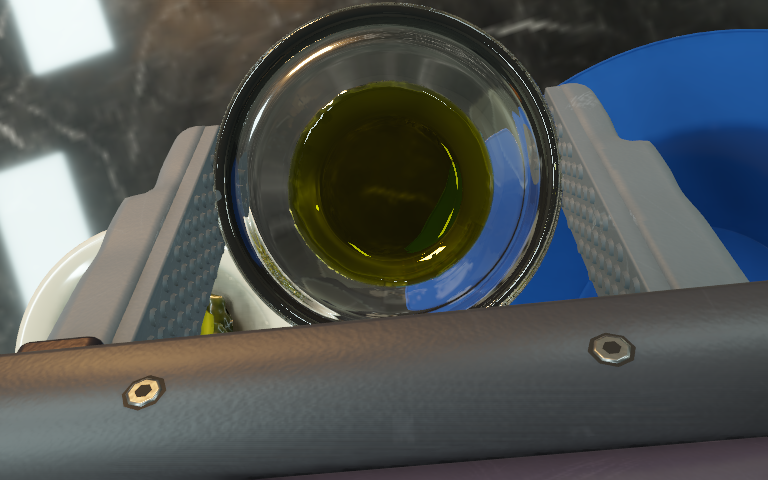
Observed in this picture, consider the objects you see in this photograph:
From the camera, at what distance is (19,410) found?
7.4cm

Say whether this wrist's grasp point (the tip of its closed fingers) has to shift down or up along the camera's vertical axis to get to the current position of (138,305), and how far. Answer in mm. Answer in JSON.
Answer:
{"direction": "down", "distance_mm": 34}

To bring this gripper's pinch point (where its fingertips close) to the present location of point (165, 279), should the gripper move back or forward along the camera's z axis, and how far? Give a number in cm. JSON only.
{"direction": "back", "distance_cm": 4.8}

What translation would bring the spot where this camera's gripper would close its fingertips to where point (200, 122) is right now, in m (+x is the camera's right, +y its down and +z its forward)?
(-0.077, -0.026, 0.120)

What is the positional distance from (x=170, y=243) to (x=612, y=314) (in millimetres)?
78

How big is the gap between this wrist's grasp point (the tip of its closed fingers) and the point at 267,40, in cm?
14.0

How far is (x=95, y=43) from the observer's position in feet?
0.930

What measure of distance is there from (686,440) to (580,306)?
0.061ft

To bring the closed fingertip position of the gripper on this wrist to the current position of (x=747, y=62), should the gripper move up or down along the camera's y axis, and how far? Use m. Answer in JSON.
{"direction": "up", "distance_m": 0.036}

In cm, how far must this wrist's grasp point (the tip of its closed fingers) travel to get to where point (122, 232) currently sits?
6.5

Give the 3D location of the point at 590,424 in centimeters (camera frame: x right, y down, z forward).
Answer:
(1.9, 1.7, 6.4)

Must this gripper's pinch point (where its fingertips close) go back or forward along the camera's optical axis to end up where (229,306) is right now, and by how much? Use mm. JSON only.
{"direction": "forward", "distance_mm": 115}

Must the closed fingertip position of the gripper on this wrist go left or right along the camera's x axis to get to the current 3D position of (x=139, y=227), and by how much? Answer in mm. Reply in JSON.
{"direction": "left", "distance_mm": 45}

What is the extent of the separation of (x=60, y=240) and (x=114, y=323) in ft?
0.681

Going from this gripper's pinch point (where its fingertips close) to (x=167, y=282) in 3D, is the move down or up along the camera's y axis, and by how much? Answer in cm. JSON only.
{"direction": "down", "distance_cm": 3.0}

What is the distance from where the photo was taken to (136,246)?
0.392 ft

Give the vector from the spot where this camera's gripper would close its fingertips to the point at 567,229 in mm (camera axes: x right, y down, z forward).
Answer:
(66, 20, 81)

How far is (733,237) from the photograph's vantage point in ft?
0.870

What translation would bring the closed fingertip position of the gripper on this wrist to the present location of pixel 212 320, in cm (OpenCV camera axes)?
(-6.5, 5.3, 9.1)

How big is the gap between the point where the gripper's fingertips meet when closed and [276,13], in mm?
143
